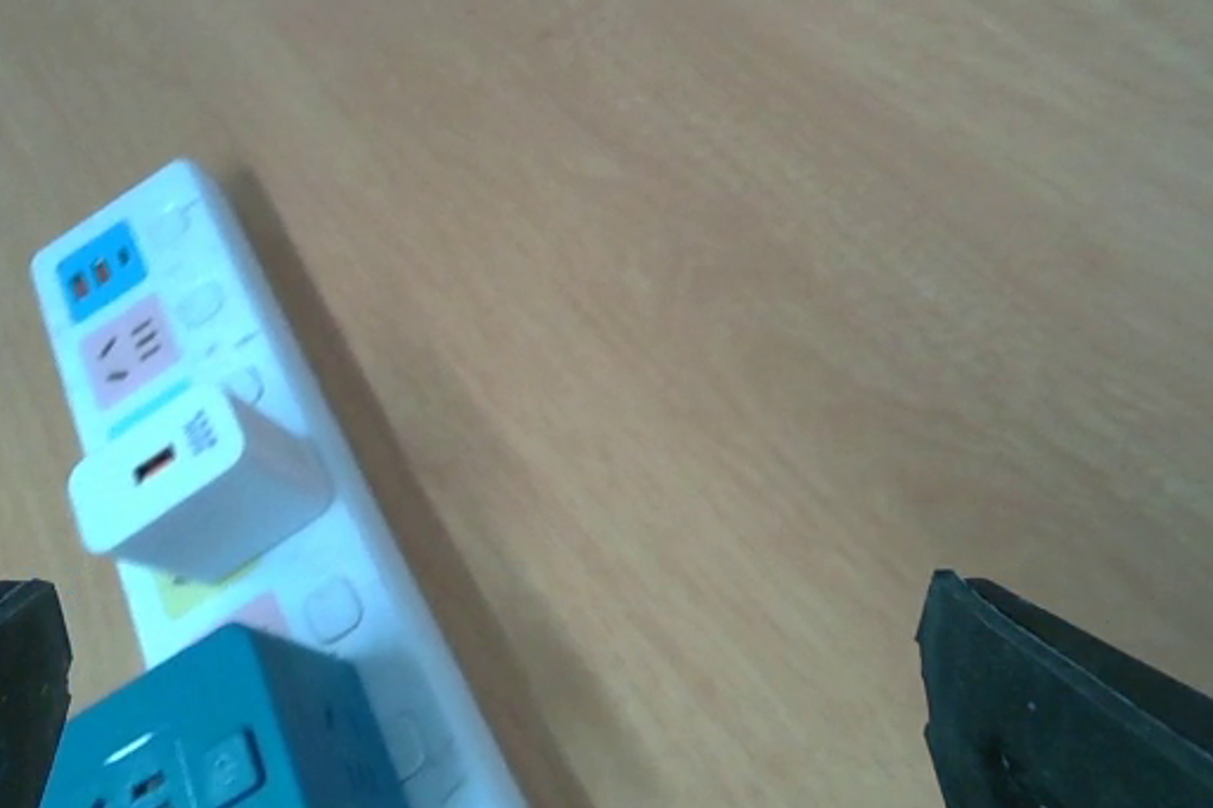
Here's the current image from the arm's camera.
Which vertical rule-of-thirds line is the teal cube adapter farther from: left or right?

right

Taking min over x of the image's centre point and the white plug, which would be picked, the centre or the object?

the object

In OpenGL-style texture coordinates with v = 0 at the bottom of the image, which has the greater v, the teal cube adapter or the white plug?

the white plug

